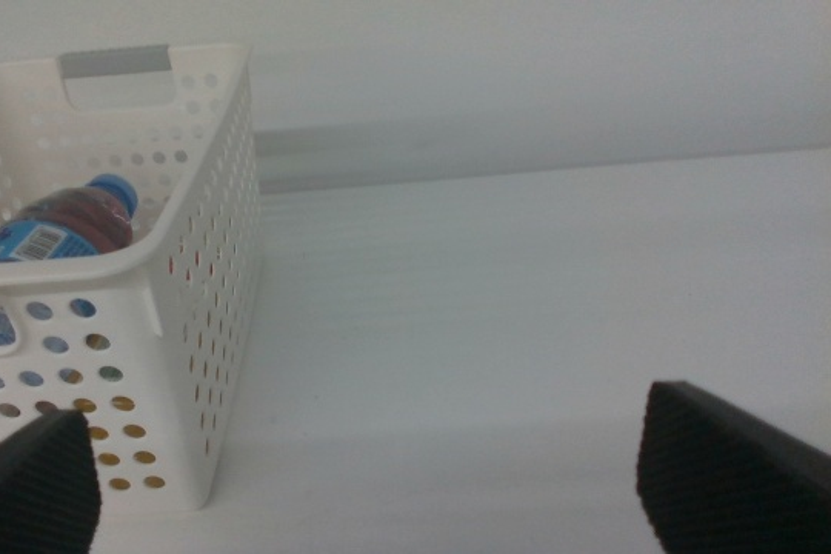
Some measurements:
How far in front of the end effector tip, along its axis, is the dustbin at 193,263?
163 mm
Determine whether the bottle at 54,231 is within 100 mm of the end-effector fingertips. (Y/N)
N
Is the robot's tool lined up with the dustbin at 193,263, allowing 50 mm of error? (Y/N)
N
